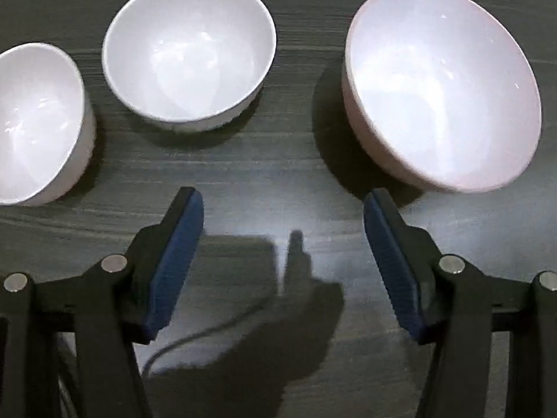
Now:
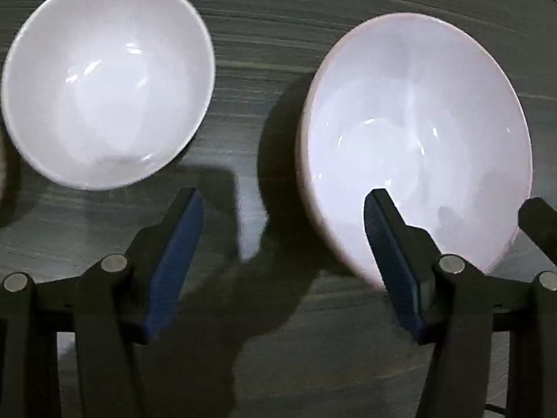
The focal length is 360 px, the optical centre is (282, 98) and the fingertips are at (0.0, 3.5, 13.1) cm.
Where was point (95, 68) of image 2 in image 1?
[175, 52]
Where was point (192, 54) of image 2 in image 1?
[257, 34]
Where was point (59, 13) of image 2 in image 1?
[145, 7]
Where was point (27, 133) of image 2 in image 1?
[128, 96]
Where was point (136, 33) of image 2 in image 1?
[209, 22]
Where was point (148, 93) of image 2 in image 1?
[219, 70]
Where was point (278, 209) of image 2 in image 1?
[332, 156]
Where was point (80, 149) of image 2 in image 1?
[165, 115]
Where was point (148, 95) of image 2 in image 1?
[219, 72]
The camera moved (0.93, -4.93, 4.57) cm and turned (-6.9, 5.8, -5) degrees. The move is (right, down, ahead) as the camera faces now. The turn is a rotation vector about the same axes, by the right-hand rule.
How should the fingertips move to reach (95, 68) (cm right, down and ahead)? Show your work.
In image 1: (175, 52)
Lens distortion: large, but it mostly cancels out here
Without the rotation = (175, 52) rotated by (6.9, -5.8, 5) degrees = (137, -7)
Disparity in y = -7 - 68 = -75 px
Pixels from centre = -7 - 98 = -105 px
Depth = (focal length × move down - pixels from centre × move ahead) / disparity = (360 × (-4.93) - (-105) × 4.57) / (-75) = (-1774.8 - (-479.85)) / (-75) = -1294.95 / (-75) = 17.3 cm
Right of the camera ≈ -10.0 cm
Down from the camera ≈ -1.6 cm
Offset = (right, down, depth) - fingertips = (-10.0, -1.6, 17.3) - (0.0, 3.5, 13.1) = (-10.0, -5.1, 4.2) cm
Would the fingertips close on that exact spot? no
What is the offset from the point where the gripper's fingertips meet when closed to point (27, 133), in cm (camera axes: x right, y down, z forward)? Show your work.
In image 1: (128, 96)
Lens distortion: too large to triangulate
Depth ≈ 13.3 cm
Right of the camera ≈ -11.6 cm
Down from the camera ≈ 1.6 cm
Offset = (right, down, depth) - fingertips = (-11.6, 1.6, 13.3) - (0.0, 3.5, 13.1) = (-11.6, -1.9, 0.2) cm
Would the fingertips close on that exact spot? no
